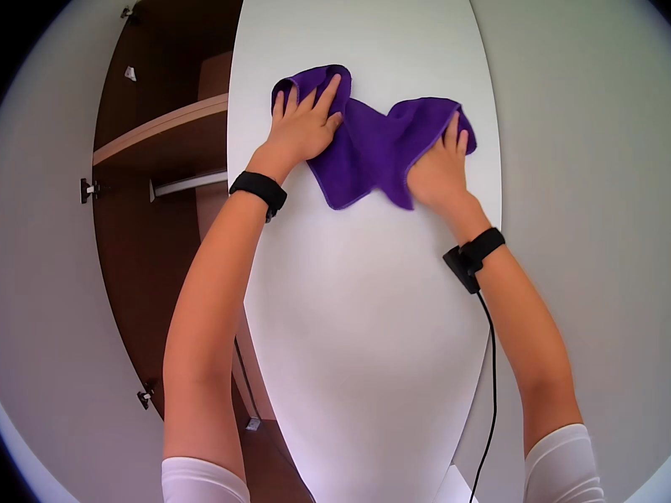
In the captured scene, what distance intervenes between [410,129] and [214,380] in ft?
1.225

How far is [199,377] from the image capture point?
172 millimetres

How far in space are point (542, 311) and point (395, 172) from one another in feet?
0.863

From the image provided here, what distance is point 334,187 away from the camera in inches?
14.37

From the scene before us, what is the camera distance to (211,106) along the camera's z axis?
36.7 centimetres

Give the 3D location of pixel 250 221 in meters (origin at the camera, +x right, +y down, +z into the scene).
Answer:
(-0.082, -0.029, 0.240)

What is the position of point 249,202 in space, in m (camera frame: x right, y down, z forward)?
(-0.086, -0.049, 0.244)

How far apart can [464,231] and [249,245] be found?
240 millimetres

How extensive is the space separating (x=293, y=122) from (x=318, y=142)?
5.6cm

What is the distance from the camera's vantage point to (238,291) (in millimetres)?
228

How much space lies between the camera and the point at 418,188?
320 mm

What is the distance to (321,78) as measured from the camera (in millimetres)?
326

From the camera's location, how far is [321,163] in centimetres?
36.2

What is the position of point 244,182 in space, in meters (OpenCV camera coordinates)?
(-0.097, -0.073, 0.255)

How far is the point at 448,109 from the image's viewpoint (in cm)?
31.9

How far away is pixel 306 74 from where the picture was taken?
1.070ft

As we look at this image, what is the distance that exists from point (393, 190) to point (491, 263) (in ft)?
0.539

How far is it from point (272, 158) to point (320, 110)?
0.123 meters
